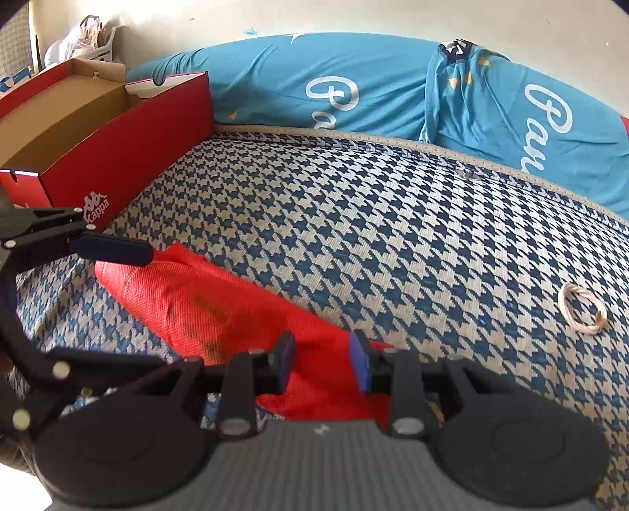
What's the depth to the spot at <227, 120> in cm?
It's about 44.4cm away.
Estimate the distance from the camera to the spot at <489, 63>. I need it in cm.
Depth: 27.2cm.
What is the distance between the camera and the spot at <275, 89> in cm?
Looks like 39.6cm.
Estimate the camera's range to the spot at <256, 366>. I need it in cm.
Its depth is about 9.9cm.
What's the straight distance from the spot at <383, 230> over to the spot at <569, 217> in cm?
That's roughly 26.4cm.
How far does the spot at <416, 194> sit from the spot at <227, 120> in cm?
They're about 35.4cm apart.
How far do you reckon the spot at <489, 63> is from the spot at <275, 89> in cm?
Looks like 32.5cm.
